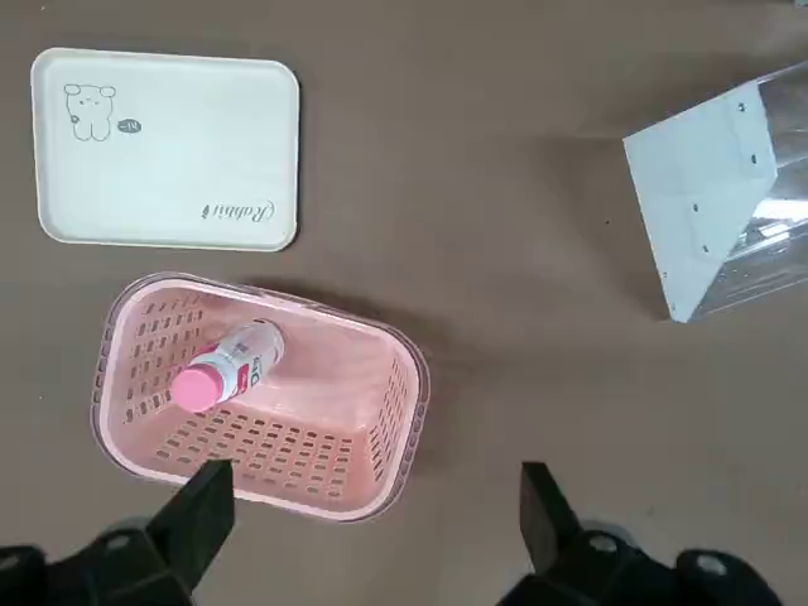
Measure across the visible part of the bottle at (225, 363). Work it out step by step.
True size ~ 5.2 cm
Opposite edges: (214, 347), (245, 391)
Size in the image = sqrt((245 - 214)**2 + (391 - 347)**2) = 54 px
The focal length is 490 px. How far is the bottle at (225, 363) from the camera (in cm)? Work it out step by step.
Depth = focal length * true size / size in the image = 490 * 5.2 / 54 = 47.2 cm
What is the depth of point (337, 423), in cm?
62.1
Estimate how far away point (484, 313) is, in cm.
61.8
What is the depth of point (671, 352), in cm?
63.1
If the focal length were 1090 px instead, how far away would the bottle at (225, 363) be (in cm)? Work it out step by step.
Depth = focal length * true size / size in the image = 1090 * 5.2 / 54 = 105.0 cm
